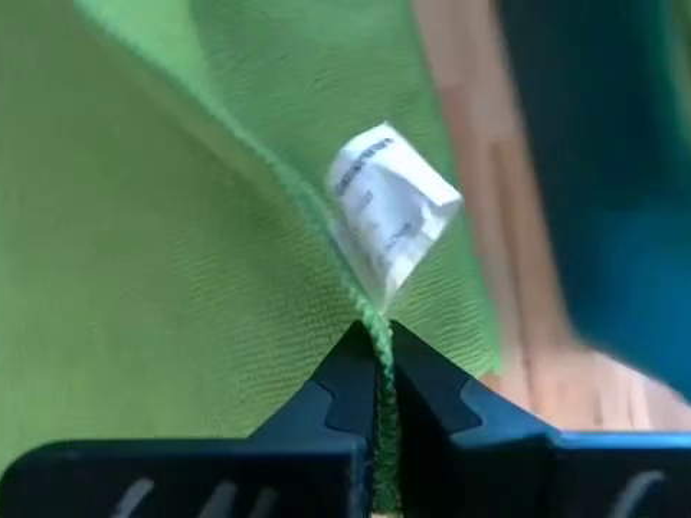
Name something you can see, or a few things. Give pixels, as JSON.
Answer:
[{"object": "white label", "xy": [387, 209]}]

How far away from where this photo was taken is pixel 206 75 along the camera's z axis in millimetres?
150

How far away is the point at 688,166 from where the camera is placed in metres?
0.108

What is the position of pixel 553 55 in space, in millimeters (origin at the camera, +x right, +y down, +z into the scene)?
(65, -64, 147)

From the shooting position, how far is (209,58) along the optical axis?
15.2 centimetres

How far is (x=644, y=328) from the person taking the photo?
136 millimetres

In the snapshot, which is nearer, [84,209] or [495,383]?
[84,209]

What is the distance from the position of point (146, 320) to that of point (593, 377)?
162 mm

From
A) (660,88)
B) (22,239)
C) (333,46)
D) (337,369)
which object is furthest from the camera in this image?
(333,46)

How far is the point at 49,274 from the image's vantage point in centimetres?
14.1

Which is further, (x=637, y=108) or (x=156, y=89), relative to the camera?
(x=156, y=89)

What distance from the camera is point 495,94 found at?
172 mm

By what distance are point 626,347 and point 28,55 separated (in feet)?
0.676

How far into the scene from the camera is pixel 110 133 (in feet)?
0.470

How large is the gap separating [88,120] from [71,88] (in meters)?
0.011

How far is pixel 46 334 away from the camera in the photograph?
0.139 metres

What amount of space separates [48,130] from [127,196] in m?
0.031

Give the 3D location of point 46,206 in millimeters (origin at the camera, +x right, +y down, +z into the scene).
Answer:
(-93, -16, 141)
